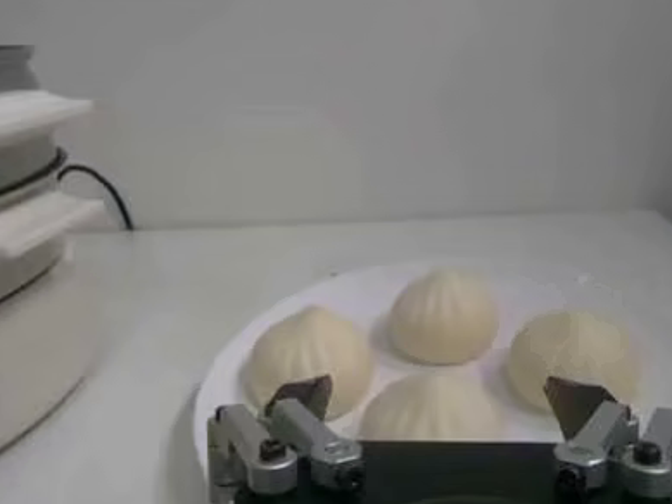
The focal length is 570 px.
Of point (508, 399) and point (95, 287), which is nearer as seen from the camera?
point (508, 399)

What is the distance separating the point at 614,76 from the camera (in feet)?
1.963

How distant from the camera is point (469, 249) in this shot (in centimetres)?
57.9

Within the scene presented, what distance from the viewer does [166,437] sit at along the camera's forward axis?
351 mm

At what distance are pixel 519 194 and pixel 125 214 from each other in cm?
46.7

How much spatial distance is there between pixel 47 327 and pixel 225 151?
1.122 ft

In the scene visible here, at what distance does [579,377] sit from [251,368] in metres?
0.193

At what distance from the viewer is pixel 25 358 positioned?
1.170 ft

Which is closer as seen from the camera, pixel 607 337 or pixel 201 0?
pixel 607 337

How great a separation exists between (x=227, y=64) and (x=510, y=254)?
0.361m

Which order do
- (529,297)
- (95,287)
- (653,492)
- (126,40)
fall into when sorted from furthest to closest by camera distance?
(126,40), (95,287), (529,297), (653,492)

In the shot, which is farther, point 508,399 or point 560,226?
point 560,226

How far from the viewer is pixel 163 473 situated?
1.059 ft

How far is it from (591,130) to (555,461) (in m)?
0.569

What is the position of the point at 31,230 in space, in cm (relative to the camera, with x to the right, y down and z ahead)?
(-15.7, -1.1, 32.3)

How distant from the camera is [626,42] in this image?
0.583m

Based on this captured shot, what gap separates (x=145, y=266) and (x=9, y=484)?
0.296 metres

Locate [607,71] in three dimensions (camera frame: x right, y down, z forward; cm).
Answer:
(29.9, -19.9, 59.7)

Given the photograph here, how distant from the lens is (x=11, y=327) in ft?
1.140

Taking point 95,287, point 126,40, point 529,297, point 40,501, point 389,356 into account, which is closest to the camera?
point 40,501

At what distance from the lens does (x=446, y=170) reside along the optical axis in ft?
2.147

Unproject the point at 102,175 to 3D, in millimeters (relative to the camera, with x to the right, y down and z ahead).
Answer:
(-263, -88, 698)

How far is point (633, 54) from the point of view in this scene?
587 mm
